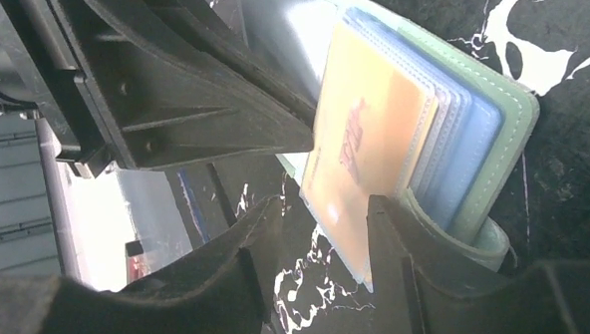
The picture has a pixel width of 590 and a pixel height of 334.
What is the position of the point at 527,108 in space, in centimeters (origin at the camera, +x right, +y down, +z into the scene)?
(5.9, -1.5, 10.5)

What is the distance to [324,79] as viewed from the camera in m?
0.170

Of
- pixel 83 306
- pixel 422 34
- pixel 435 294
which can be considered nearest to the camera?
pixel 83 306

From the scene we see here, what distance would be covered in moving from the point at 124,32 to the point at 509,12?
126 millimetres

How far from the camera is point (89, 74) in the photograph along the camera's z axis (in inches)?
6.46

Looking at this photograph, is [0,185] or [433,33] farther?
[0,185]

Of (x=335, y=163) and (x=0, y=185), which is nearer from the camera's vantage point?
(x=335, y=163)

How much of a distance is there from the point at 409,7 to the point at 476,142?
0.053 meters

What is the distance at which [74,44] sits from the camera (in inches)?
6.23

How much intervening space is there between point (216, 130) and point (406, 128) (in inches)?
3.55

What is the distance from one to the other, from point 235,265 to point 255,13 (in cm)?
15.4

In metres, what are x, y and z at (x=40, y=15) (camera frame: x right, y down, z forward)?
(-0.089, -0.054, 0.156)

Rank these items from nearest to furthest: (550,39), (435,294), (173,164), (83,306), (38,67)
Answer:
(83,306) → (435,294) → (550,39) → (38,67) → (173,164)

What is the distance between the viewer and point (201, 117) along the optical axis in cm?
18.3

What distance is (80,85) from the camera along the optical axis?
167 millimetres

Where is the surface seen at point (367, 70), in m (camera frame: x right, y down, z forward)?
(0.025, -0.033, 0.145)

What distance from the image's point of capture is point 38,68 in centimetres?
16.5

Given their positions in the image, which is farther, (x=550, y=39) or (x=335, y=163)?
(x=335, y=163)

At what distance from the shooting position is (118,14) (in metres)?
0.152

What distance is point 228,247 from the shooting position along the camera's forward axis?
9.6 centimetres

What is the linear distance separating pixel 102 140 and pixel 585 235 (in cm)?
18.3

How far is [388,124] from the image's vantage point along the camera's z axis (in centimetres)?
14.0

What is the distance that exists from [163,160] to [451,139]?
0.421 feet
